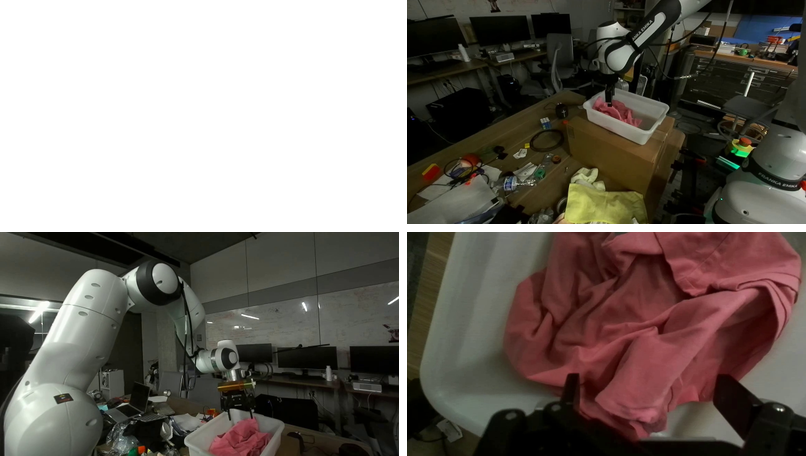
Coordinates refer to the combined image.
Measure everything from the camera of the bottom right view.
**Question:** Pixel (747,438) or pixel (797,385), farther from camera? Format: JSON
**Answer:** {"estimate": "pixel (797,385)"}

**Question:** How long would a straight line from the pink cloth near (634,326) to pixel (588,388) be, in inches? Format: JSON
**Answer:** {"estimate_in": 2.9}

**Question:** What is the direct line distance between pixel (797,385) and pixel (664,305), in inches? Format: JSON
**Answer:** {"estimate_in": 4.7}

